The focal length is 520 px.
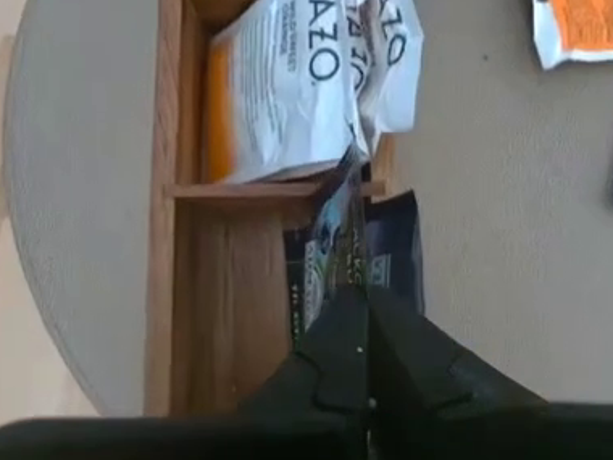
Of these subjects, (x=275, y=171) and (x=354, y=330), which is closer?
(x=354, y=330)

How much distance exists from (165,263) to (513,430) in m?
0.135

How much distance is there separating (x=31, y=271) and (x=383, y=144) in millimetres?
151

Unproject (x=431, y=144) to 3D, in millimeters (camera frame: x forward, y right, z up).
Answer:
(218, 53, 36)

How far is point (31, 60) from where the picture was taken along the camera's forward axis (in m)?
0.224

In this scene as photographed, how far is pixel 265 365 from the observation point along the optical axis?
19.9 centimetres

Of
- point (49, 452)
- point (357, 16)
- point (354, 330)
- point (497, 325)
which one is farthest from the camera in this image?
point (497, 325)

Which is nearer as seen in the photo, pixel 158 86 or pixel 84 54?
pixel 158 86

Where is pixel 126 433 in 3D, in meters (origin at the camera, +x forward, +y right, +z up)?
(0.035, -0.012, -0.013)

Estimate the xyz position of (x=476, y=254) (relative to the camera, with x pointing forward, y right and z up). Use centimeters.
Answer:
(21.2, 7.0, -1.0)

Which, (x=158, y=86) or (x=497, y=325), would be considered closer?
(x=158, y=86)

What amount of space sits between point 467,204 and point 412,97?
85mm

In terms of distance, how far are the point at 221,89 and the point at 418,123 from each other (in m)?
0.084

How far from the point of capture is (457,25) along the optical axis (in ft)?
0.739

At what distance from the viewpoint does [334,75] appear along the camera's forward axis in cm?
15.2

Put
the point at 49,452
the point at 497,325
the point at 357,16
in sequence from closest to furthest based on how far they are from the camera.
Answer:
the point at 49,452
the point at 357,16
the point at 497,325

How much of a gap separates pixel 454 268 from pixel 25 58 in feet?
0.667

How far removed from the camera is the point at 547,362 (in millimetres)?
206

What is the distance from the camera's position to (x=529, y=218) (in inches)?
8.42

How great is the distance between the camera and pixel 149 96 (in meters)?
0.221

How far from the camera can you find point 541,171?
0.216m

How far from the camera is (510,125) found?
219mm

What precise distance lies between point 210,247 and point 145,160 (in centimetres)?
4.8
